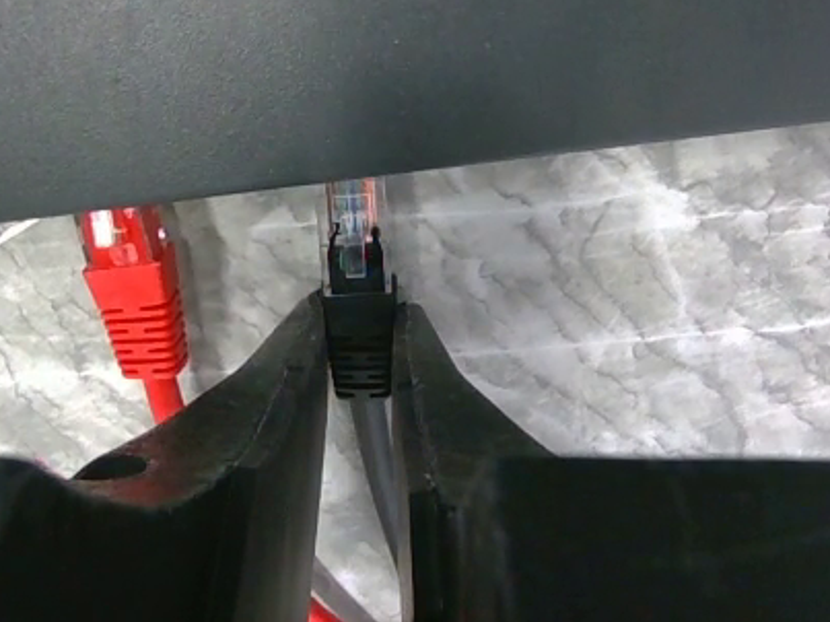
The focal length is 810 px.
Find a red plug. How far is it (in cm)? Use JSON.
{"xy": [132, 277], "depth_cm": 13.2}
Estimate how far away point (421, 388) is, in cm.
10.0
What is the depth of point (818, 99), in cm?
11.2
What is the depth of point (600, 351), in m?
0.154
